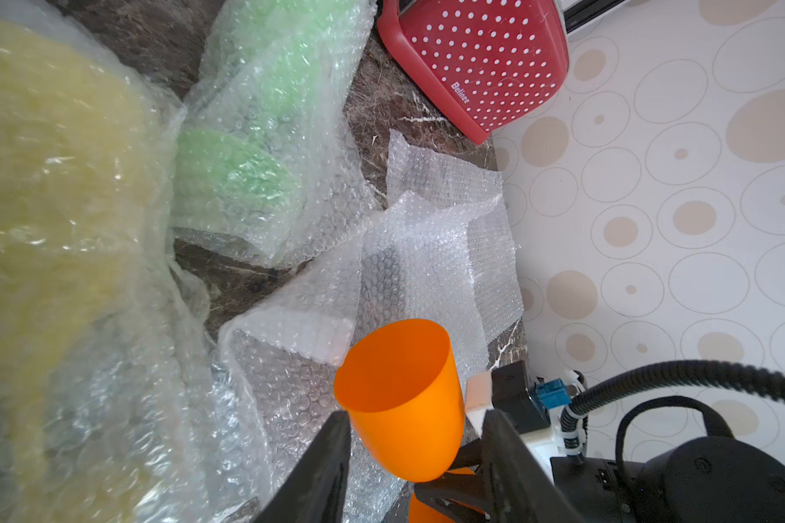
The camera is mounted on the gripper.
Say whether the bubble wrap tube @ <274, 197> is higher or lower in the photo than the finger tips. higher
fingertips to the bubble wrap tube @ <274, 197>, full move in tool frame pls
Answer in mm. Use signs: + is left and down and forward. +79, -43, +101
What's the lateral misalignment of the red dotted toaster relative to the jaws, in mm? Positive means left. -94
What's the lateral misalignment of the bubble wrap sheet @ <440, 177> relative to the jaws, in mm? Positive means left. -40
